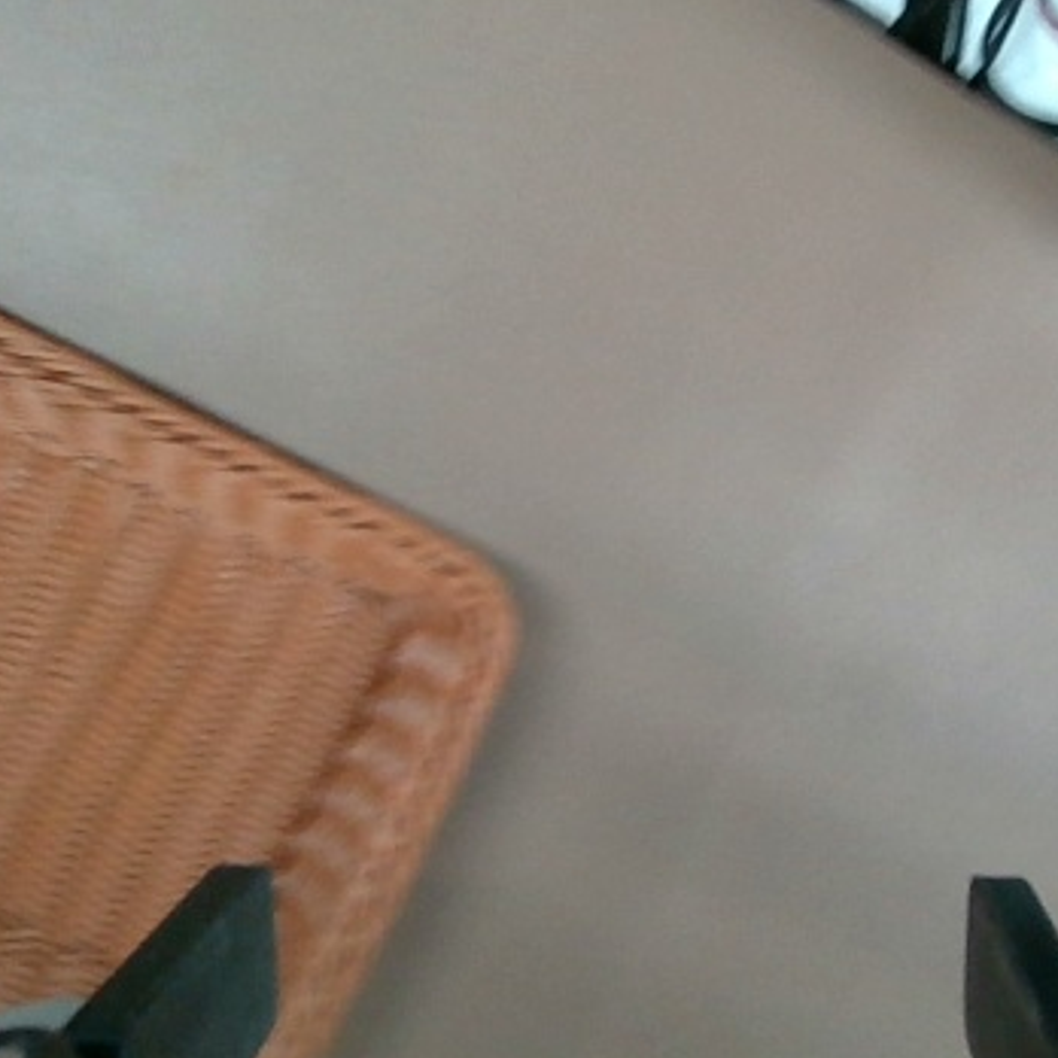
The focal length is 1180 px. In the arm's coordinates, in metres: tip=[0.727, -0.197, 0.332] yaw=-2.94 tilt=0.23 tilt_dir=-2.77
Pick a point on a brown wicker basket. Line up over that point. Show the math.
Brown wicker basket: at (62, 649)
Spot straight below the gripper: (501, 635)
Offset right in the image ≈ -0.162 m
Offset up in the image ≈ -0.006 m
Image right, in the arm's axes = (cos(yaw), sin(yaw)) = (cos(-2.94), sin(-2.94)) = (-0.980, -0.200)
Image up, in the arm's axes = (-sin(yaw), cos(yaw)) = (0.200, -0.980)
Move = offset right * image right + offset up * image up = -0.162 * (-0.980, -0.200) + (-0.006) * (0.200, -0.980) = (0.158, 0.038) m
New position = tip + move = (0.727, -0.197) + (0.158, 0.038) = (0.885, -0.159) m
Distance to move = sqrt(0.158^2 + 0.038^2) = 0.163 m
Lined up before the move (within 0.02 m)? 0.163 >= 0.02, so no
